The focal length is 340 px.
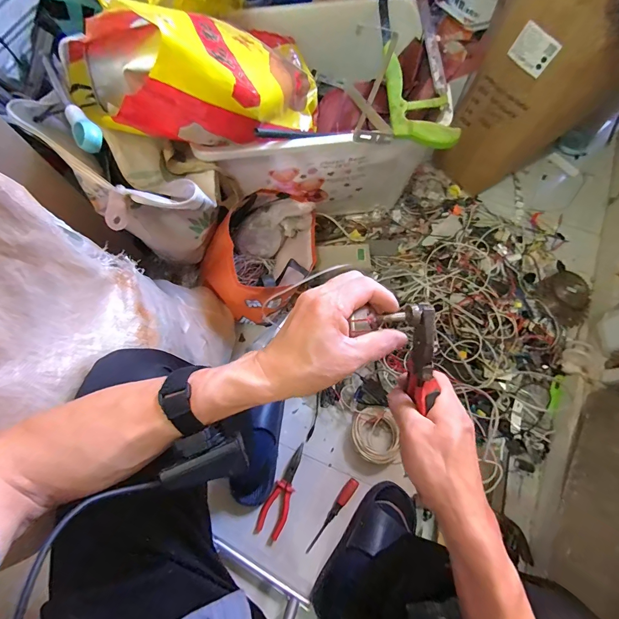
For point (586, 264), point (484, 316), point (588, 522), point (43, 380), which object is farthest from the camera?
point (586, 264)

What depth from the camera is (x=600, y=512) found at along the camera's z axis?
1.882 ft

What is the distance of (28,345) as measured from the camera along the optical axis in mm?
336

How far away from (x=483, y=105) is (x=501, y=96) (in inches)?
1.45

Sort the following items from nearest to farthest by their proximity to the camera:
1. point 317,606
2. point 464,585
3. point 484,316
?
point 464,585
point 317,606
point 484,316

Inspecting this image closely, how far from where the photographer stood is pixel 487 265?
0.851 meters

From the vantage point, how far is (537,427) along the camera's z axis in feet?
2.517

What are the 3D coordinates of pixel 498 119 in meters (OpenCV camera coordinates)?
(0.431, -0.438, 0.784)

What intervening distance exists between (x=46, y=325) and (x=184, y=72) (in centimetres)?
35.8

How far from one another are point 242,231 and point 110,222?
0.335 meters

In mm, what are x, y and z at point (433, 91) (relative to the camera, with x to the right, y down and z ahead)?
(241, -426, 661)

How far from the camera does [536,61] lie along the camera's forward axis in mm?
656

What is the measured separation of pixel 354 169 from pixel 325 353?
0.586m

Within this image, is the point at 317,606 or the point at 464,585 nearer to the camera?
the point at 464,585

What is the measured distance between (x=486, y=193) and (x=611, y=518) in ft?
2.576

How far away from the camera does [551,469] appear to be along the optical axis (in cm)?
73.8

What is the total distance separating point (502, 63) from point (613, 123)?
0.579m

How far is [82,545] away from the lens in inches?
14.35

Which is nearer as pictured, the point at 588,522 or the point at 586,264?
the point at 588,522

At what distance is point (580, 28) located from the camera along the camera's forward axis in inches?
25.09

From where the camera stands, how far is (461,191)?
0.967m

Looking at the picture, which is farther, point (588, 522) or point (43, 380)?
point (588, 522)

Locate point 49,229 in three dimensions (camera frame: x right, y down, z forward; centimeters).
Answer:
(-25.7, -7.9, 32.3)
